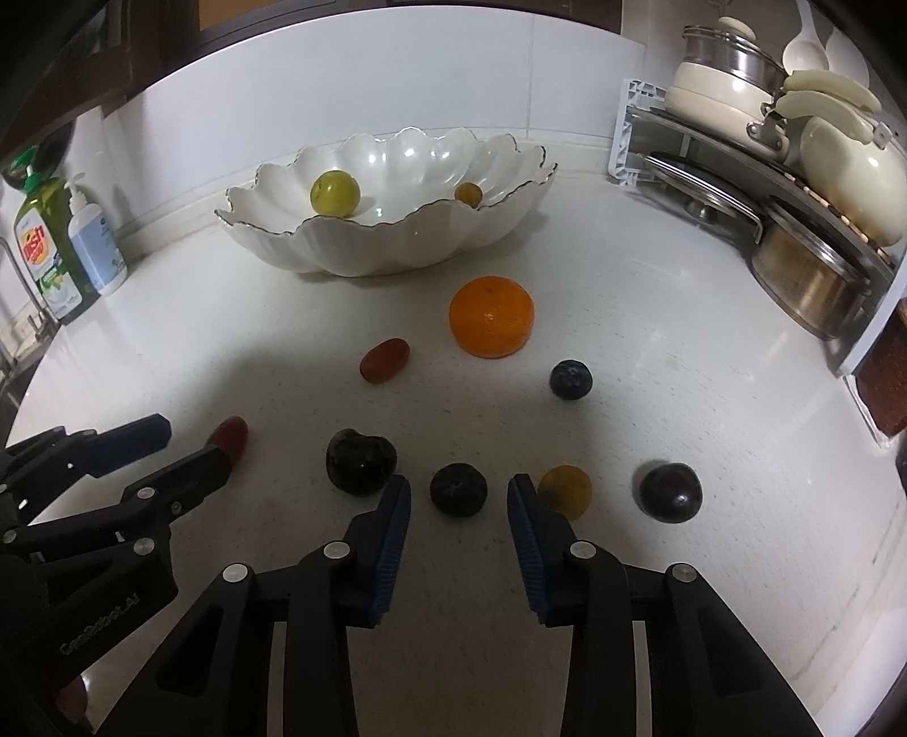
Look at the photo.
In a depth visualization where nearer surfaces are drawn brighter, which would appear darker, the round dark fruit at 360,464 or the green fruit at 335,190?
the green fruit
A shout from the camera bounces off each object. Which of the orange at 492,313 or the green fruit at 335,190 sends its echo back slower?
the green fruit
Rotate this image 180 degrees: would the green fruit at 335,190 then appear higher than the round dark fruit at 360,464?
no
